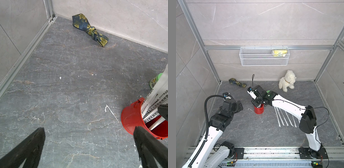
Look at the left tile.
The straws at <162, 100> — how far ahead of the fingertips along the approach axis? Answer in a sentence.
For the fingertips to be even with the straws at <162, 100>, the arm must advance 107 mm.
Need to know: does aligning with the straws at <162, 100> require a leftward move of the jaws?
no
